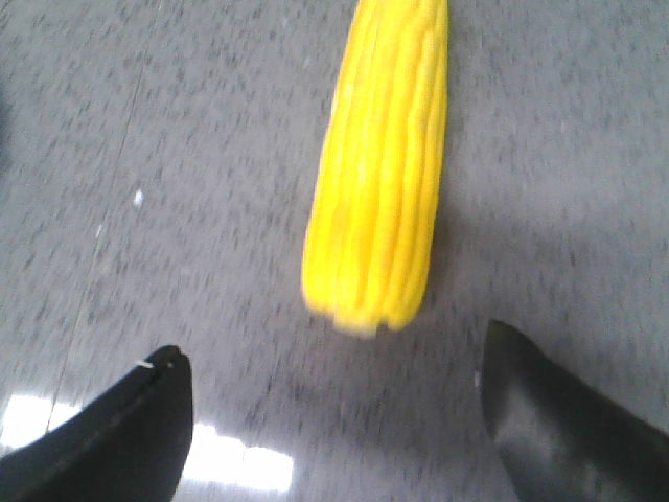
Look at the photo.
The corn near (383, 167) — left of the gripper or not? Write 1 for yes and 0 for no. 0
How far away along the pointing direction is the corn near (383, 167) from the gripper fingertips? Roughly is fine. 0.10 m
